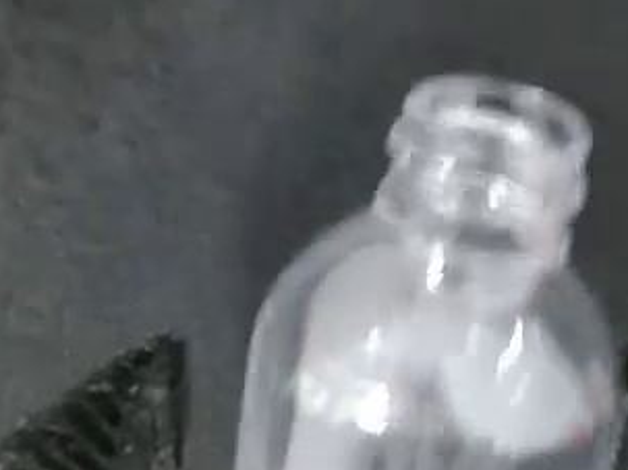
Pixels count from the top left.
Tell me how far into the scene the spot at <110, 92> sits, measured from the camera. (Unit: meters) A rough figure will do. 0.12 m
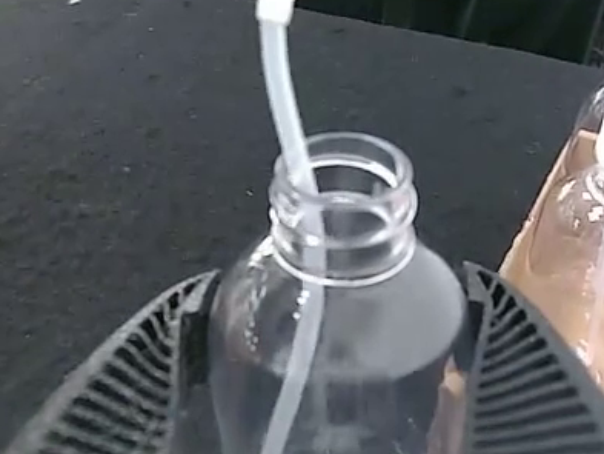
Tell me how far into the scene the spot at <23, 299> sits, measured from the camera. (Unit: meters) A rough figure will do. 0.29 m
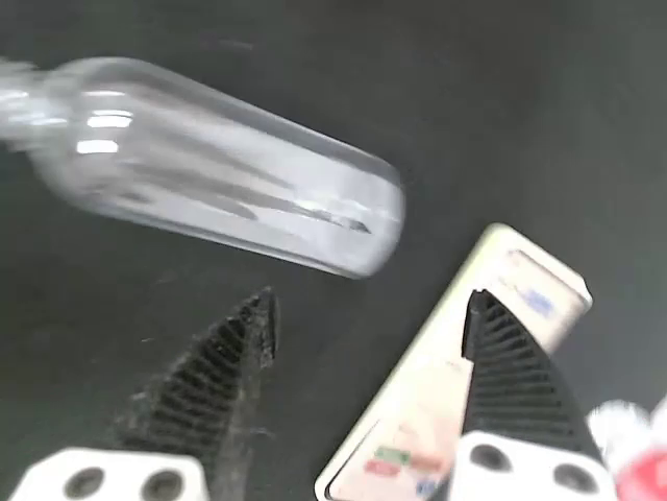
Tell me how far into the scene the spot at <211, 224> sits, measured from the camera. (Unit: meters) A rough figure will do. 0.17 m
